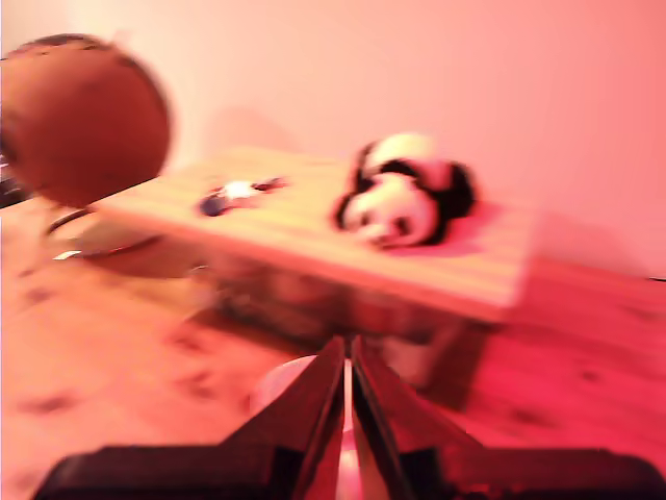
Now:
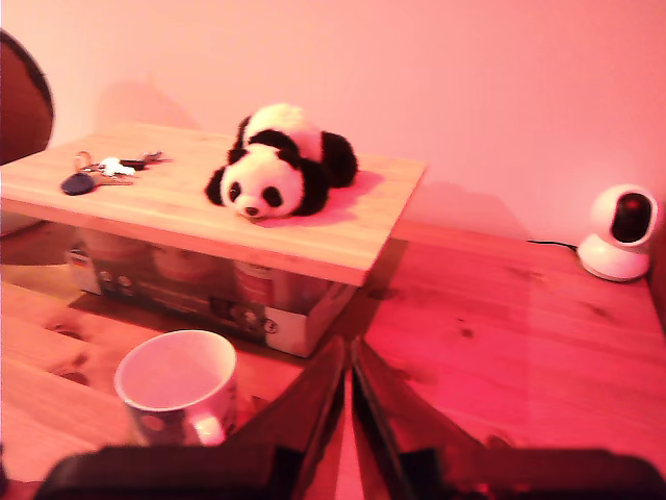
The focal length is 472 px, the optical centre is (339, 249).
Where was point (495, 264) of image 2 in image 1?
[613, 302]
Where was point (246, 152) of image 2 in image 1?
[375, 180]
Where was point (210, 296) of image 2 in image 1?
[327, 321]
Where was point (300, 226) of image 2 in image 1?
[429, 257]
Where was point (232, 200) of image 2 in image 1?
[361, 228]
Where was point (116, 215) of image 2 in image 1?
[249, 238]
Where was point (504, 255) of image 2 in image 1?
[621, 293]
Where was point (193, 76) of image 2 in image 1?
[298, 103]
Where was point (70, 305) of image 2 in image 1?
[188, 320]
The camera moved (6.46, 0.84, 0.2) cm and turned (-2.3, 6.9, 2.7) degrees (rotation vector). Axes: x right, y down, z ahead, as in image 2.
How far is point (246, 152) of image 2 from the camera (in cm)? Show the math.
Same point in image 1: (375, 180)
Lens distortion: small
With the camera's turn undone = (375, 180) rotated by (2.3, -6.9, -2.7) degrees = (314, 160)
Parallax in x = 314 − 246 = 68 px
Pixels from centre = 314 − 339 = -25 px
Depth = (focal length × move right − pixels from centre × move ahead) / parallax = (472 × 6.46 − (-25) × 0.2) / 68 = (3049.12 − (-5)) / 68 = 3054.12 / 68 = 44.9 cm
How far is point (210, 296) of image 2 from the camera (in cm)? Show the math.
Same point in image 1: (327, 321)
Lens distortion: small
With the camera's turn undone = (327, 321) rotated by (2.3, -6.9, -2.7) degrees = (273, 304)
Parallax in x = 273 − 210 = 63 px
Pixels from centre = 273 − 339 = -66 px
Depth = (focal length × move right − pixels from centre × move ahead) / parallax = (472 × 6.46 − (-66) × 0.2) / 63 = (3049.12 − (-13.2)) / 63 = 3062.32 / 63 = 48.6 cm
